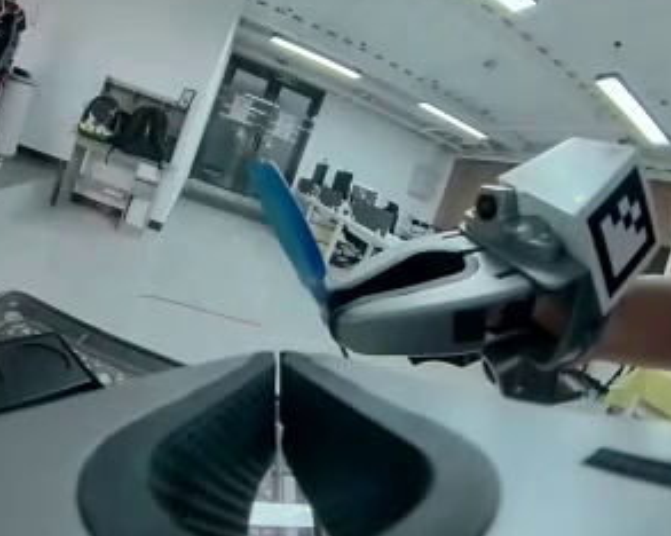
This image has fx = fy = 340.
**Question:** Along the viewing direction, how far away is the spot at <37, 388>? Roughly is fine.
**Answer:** 1ft

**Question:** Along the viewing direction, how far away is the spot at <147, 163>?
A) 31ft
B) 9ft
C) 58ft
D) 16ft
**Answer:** B

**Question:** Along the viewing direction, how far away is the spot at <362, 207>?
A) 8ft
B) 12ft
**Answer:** B

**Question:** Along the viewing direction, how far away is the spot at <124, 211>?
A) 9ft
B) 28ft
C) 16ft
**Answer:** A

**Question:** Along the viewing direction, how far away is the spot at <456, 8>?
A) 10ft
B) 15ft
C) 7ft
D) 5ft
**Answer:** C

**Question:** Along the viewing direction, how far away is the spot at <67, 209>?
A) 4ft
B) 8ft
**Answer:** B

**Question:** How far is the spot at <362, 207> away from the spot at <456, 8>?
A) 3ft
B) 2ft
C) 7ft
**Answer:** C

